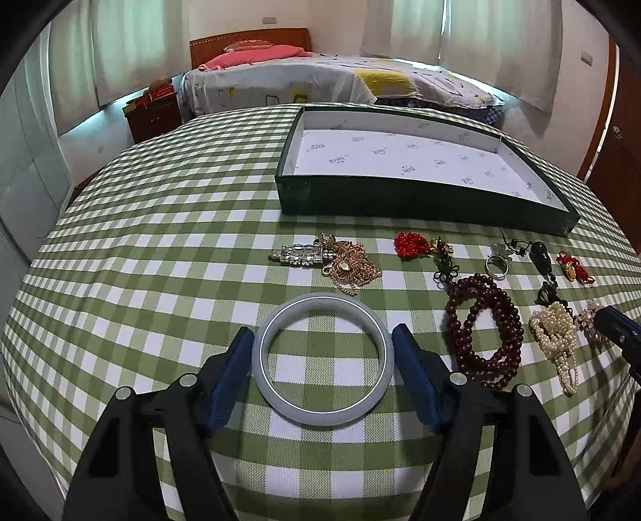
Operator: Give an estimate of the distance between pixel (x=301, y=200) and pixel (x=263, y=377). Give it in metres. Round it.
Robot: Around 0.12 m, point to point.
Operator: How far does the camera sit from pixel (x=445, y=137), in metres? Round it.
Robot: I'd estimate 0.31 m.
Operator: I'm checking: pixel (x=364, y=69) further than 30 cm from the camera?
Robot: yes
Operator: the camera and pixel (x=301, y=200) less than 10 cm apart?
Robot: no
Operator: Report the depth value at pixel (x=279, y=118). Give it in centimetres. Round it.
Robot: It's about 36 cm away.
